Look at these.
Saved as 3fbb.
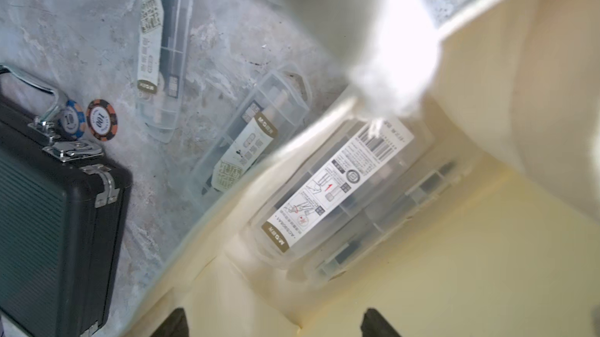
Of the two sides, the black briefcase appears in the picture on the left.
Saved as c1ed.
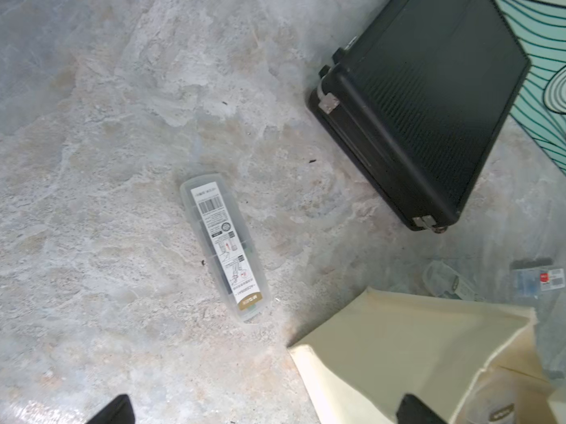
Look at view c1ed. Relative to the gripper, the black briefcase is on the right.
